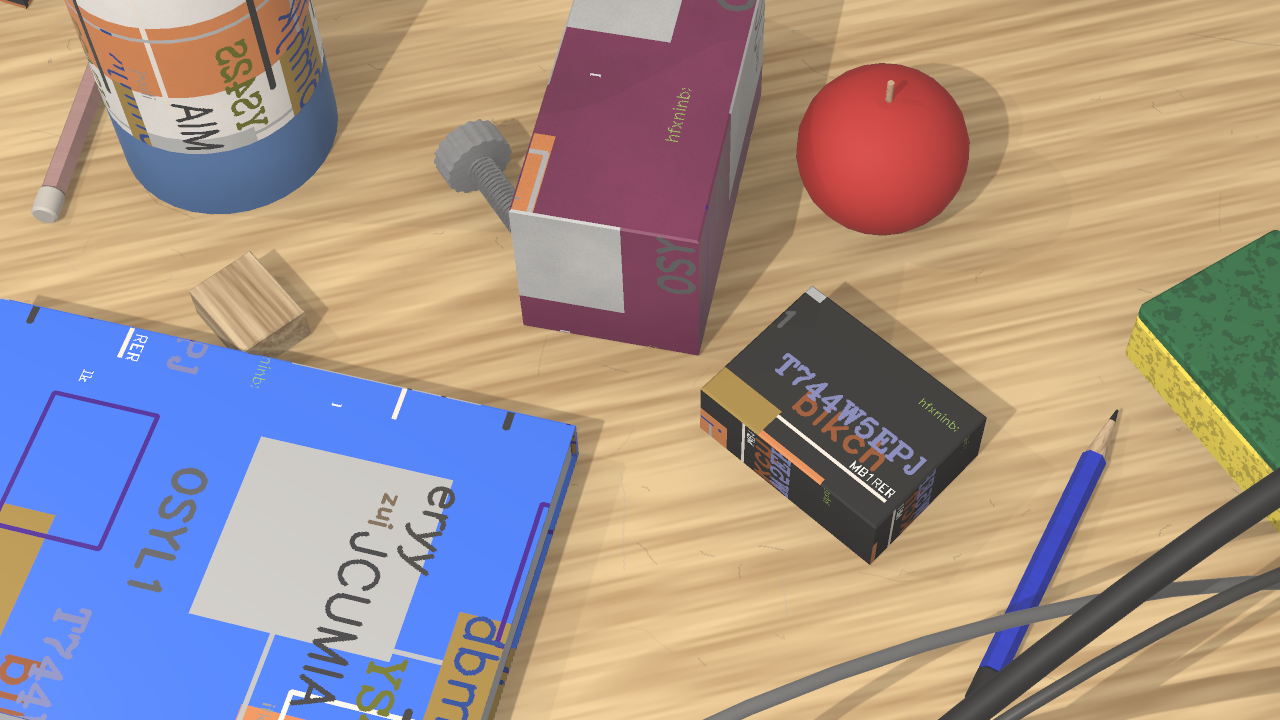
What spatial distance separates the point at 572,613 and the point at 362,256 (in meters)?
0.176

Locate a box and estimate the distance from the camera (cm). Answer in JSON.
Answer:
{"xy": [841, 423], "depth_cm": 74.1}

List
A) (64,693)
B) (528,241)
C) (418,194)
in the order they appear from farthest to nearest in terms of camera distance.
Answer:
(418,194) > (528,241) > (64,693)

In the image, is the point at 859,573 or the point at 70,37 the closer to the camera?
the point at 859,573

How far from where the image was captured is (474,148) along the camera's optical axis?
2.664 feet

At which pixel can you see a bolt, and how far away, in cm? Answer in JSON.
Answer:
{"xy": [478, 164], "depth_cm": 81.8}

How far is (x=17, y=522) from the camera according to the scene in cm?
73.7

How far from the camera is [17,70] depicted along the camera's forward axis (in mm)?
872

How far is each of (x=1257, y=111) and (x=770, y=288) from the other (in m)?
0.217

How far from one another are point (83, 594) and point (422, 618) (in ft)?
0.389

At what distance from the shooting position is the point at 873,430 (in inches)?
29.12

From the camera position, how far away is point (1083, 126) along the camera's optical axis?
84.5cm

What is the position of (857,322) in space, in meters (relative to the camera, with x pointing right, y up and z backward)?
(0.080, 0.014, -0.763)

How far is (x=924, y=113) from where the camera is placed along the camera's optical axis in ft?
2.545

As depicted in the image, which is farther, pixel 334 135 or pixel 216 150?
pixel 334 135

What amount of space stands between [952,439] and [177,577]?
0.276 m

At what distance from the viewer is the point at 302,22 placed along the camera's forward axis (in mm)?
783

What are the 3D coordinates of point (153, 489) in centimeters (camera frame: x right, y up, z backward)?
(-17.3, -4.6, -74.3)

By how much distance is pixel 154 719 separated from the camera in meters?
0.697
